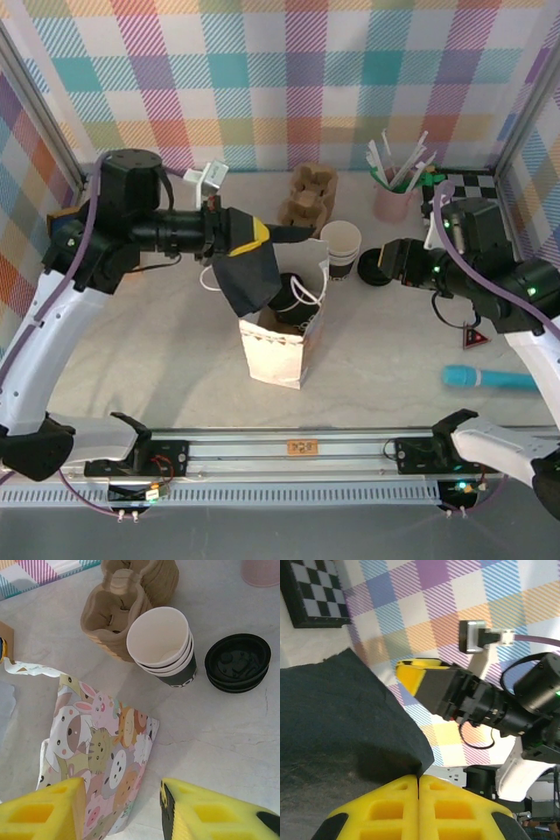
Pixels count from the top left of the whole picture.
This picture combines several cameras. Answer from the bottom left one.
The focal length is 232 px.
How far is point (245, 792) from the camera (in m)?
0.344
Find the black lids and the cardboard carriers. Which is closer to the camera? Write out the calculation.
Black lids: pixel (238, 661), depth ≈ 36.6 cm
Cardboard carriers: pixel (121, 613), depth ≈ 41.2 cm
Compare the depths: 36.6 < 41.2
Answer: black lids
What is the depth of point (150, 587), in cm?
38.6
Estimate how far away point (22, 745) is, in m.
0.324
